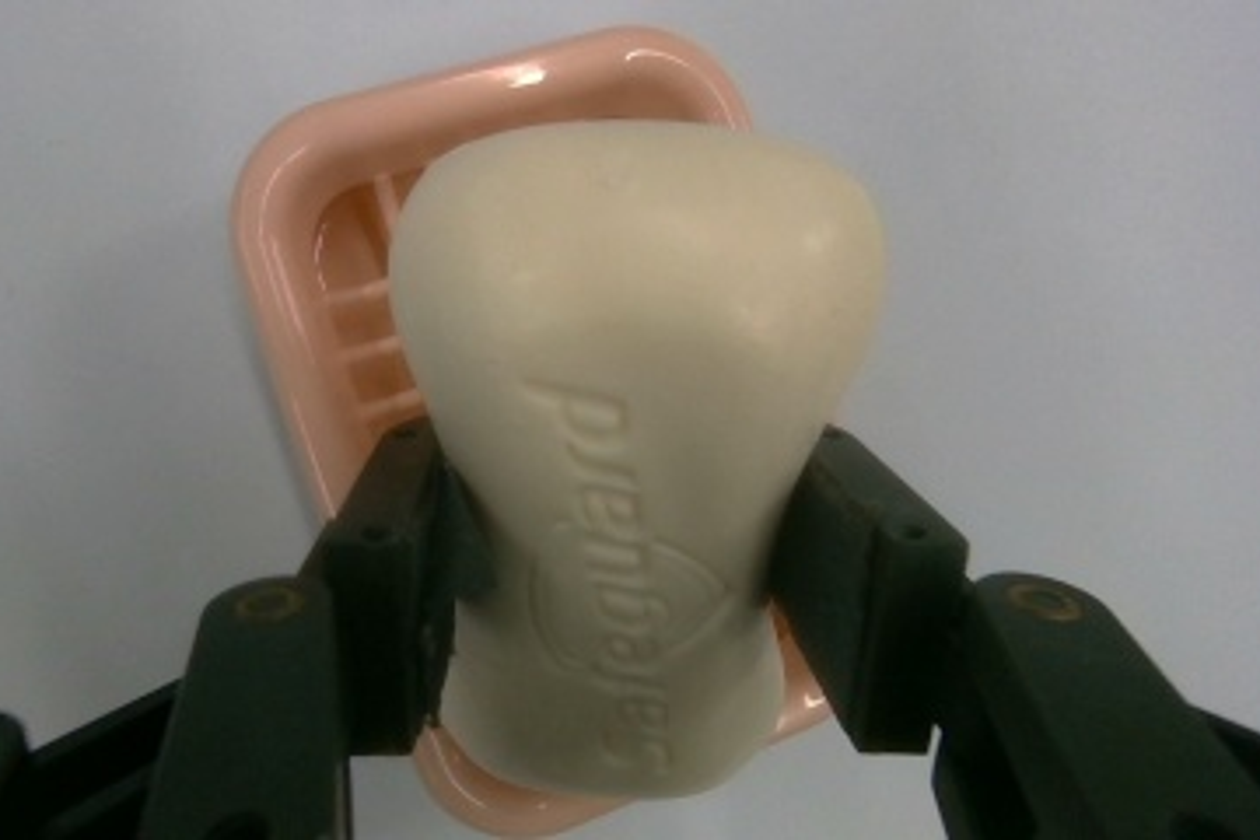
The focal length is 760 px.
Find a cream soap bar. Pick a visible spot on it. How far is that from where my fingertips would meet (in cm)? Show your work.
Where the fingertips would meet: at (601, 463), depth: about 11.2 cm
Cream soap bar: at (638, 267), depth: about 7.2 cm
Forward = object depth - fingertip depth = 7.2 - 11.2 = -4.0 cm
Right of the fingertips: about 0.0 cm
Down from the fingertips: about -2.1 cm
Total distance = sqrt(forward^2 + right^2 + down^2) = sqrt((-4.0)^2 + 0.0^2 + (-2.1)^2) = 4.5 cm
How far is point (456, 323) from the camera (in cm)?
7.7
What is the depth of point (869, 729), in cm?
7.6
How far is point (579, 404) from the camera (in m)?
0.077
